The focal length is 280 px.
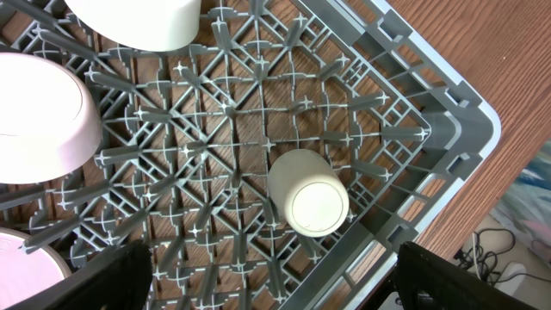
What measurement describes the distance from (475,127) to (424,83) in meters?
0.07

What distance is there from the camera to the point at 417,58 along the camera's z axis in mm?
293

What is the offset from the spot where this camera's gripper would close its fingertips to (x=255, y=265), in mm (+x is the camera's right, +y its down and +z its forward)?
(-22, 103, 250)

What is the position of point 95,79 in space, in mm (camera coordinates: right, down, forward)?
(-158, -66, 246)

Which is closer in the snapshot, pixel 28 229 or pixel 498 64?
pixel 28 229

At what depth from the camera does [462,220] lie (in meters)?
0.38

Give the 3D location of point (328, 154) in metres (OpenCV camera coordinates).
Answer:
(0.069, 0.001, 0.347)

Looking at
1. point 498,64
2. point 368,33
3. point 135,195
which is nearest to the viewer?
point 368,33

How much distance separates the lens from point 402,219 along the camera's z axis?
0.29 metres

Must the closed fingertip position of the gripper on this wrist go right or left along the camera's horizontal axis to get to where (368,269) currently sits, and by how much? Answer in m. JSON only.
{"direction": "right", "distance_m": 0.106}

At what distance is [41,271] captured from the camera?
0.28 metres

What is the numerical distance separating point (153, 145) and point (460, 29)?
419 mm

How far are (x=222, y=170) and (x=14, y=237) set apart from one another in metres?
0.22

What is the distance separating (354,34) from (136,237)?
348mm

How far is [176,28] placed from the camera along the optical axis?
0.823ft

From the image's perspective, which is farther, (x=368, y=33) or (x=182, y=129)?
(x=182, y=129)

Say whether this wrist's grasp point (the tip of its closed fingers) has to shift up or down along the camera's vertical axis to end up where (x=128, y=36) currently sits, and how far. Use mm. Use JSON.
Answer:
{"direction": "up", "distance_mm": 135}

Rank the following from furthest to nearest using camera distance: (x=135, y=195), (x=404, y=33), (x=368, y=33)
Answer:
(x=135, y=195) → (x=368, y=33) → (x=404, y=33)

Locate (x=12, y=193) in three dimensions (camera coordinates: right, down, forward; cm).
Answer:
(-26.5, 4.0, 28.2)

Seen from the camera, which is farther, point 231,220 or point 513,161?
point 513,161

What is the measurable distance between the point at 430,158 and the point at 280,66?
0.695 feet

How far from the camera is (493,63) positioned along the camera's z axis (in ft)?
1.22

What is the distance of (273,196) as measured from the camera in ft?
0.96

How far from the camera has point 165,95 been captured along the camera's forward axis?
1.060ft

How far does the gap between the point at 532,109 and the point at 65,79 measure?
562 mm

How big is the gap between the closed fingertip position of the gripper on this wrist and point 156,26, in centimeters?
22.6

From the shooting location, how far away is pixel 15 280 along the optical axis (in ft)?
0.91
